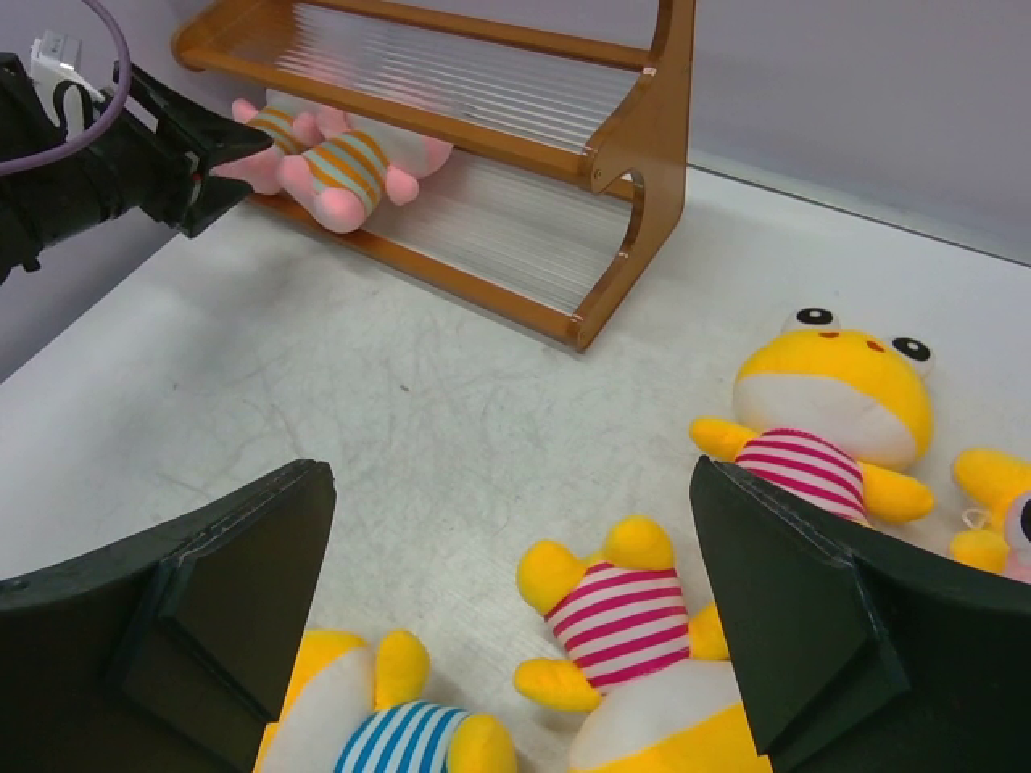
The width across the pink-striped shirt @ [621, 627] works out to 2.9 inches.
